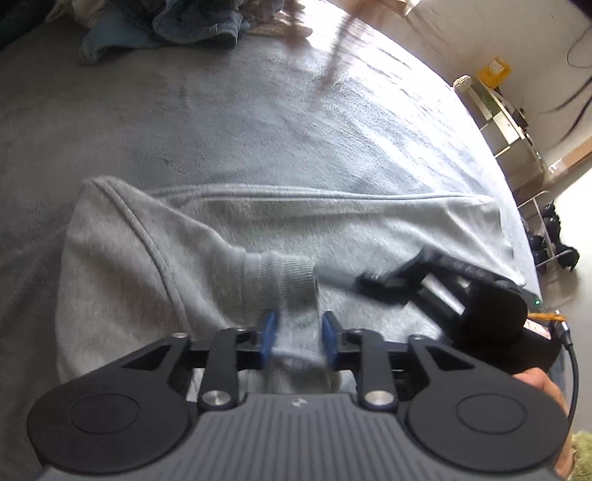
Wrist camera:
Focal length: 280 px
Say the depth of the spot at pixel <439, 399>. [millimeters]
55mm

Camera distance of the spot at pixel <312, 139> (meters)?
0.362m

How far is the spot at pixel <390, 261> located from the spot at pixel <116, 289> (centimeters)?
27.4cm

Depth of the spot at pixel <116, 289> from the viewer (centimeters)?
14.3cm

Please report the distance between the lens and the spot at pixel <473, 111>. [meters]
1.492m

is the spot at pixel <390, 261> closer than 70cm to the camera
yes

